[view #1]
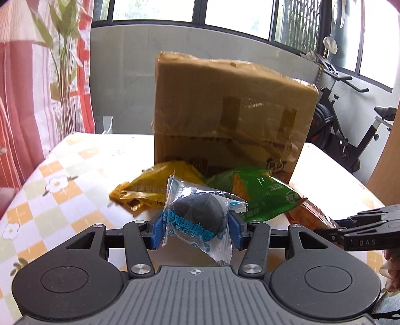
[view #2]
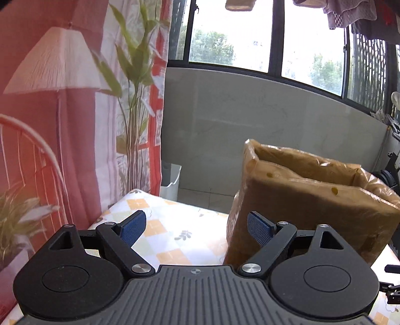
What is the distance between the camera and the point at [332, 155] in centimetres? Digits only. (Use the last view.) 132.2
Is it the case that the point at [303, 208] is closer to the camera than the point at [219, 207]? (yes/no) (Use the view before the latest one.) no
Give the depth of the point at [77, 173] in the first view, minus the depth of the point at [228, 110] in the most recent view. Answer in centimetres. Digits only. -99.2
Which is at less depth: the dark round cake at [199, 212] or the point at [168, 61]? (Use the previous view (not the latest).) dark round cake at [199, 212]
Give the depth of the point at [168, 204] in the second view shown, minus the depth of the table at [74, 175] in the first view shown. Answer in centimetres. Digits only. 19.5
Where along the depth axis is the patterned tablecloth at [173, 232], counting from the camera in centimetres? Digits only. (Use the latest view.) 41.2
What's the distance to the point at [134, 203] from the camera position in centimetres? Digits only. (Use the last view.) 49.9
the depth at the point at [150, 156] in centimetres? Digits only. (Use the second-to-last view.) 42.8
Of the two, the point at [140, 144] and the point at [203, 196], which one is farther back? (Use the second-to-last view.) point at [140, 144]
